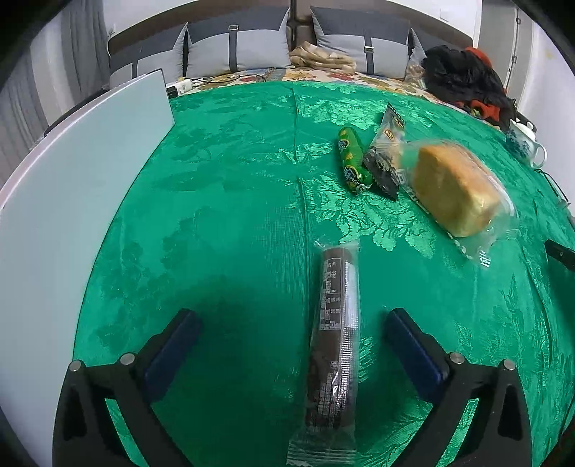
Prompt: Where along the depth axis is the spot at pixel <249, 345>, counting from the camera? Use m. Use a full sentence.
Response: In camera coordinates, the spot at pixel <249, 345> has a depth of 0.109 meters.

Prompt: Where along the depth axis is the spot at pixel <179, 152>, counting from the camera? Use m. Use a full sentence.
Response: In camera coordinates, the spot at pixel <179, 152> has a depth of 0.226 meters.

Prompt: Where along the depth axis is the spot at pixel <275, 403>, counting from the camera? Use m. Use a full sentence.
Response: In camera coordinates, the spot at pixel <275, 403> has a depth of 0.091 meters.

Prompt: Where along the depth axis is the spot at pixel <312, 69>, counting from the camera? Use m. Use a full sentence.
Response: In camera coordinates, the spot at pixel <312, 69> has a depth of 0.856 meters.

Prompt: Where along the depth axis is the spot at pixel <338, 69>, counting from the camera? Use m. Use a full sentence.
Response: In camera coordinates, the spot at pixel <338, 69> has a depth of 0.816 meters.

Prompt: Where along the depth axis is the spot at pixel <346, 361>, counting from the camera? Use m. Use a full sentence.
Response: In camera coordinates, the spot at pixel <346, 361> has a depth of 0.089 meters.

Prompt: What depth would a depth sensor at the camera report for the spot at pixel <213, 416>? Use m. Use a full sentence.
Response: The depth of the spot at pixel <213, 416> is 0.085 meters.

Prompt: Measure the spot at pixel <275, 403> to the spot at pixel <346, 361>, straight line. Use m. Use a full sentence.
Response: The direct distance between the spot at pixel <275, 403> and the spot at pixel <346, 361> works out to 0.042 meters.

